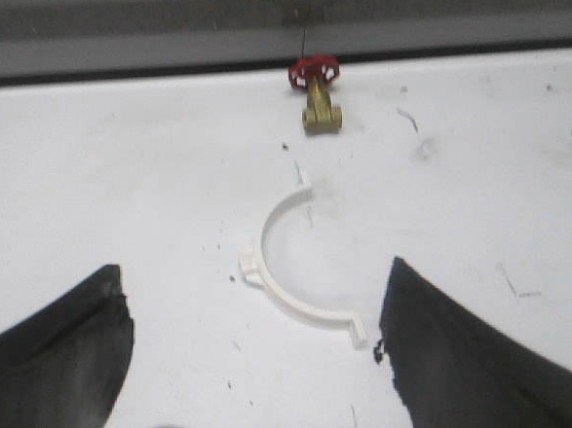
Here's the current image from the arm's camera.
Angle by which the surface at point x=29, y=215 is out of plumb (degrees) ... 90
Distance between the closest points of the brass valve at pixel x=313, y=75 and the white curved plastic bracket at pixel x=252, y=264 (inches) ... 2.1
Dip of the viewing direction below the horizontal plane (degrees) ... 55
